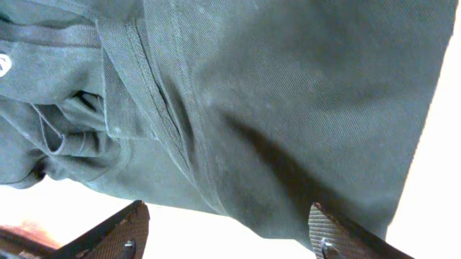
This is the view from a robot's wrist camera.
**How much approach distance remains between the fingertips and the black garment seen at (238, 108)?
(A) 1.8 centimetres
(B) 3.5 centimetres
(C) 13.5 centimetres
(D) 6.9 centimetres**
(D) 6.9 centimetres

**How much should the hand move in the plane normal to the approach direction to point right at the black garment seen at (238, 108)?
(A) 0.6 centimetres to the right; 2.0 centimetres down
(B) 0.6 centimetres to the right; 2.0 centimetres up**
(B) 0.6 centimetres to the right; 2.0 centimetres up

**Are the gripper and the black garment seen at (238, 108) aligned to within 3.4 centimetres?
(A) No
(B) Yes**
(B) Yes

